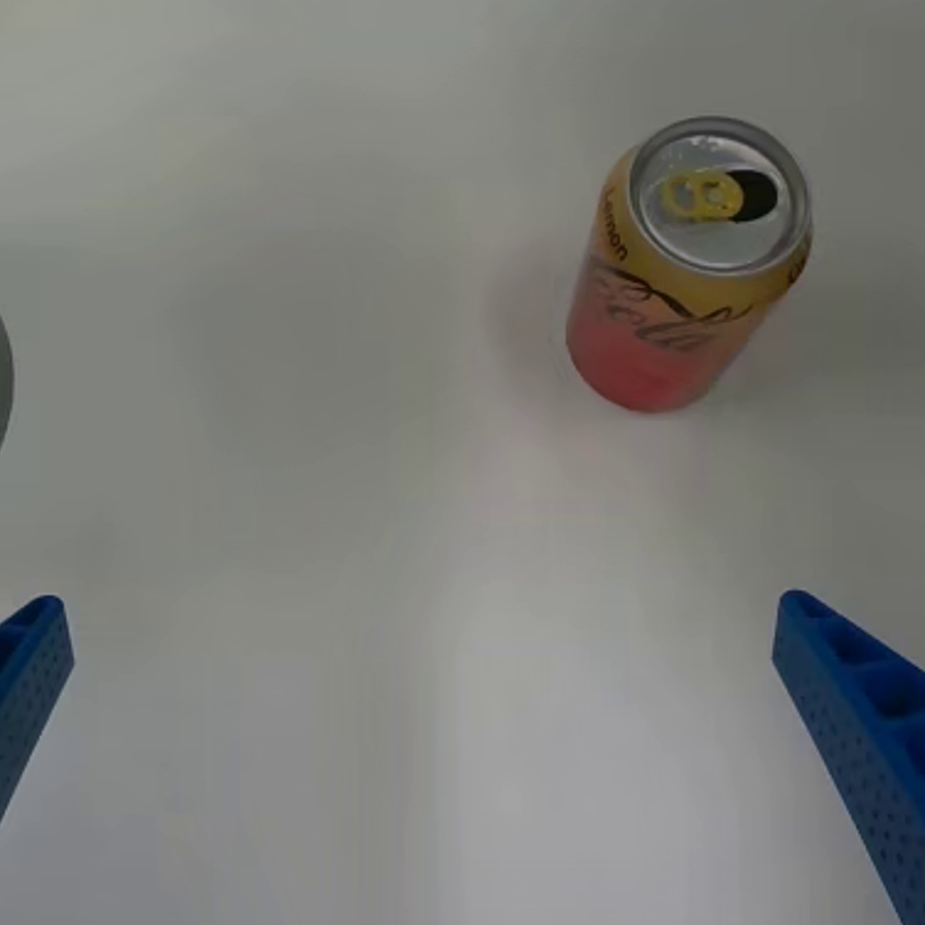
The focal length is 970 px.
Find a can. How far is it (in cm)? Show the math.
Position in the image: (685, 247)
Endpoints: (601, 197), (759, 323)
Size in the image = √((759 − 601)² + (323 − 197)²) = 202 px
True size ≈ 6.2 cm
Depth = focal length × true size / size in the image = 970 × 6.2 / 202 = 29.8 cm
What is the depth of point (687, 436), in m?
0.382
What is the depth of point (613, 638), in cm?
35.5
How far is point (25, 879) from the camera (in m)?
0.333
